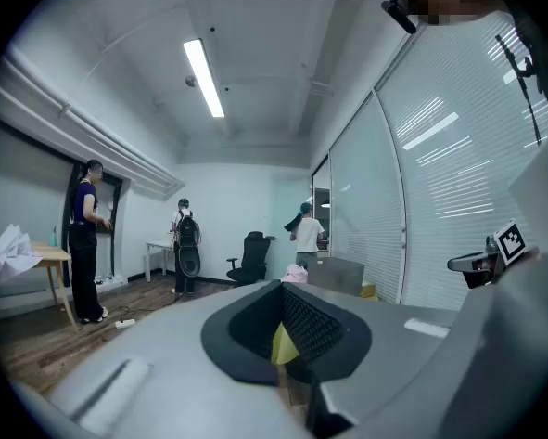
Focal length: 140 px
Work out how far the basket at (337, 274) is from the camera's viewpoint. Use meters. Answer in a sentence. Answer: The basket at (337, 274) has a depth from the camera of 0.705 meters.
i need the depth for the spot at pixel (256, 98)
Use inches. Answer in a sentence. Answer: The estimated depth of the spot at pixel (256, 98) from the camera is 85.7 inches.
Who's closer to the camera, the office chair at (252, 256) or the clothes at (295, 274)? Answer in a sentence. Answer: Between the office chair at (252, 256) and the clothes at (295, 274), the one closer to the camera is the clothes.
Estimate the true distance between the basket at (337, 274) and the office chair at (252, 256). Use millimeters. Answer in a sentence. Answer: Taking depth into account, the basket at (337, 274) and the office chair at (252, 256) are 2084 millimeters apart.
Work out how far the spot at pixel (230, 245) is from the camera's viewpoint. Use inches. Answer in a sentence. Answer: The spot at pixel (230, 245) lies at roughly 113.1 inches from the camera.
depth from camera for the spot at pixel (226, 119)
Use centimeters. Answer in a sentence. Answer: The estimated depth of the spot at pixel (226, 119) from the camera is 252.3 centimeters.
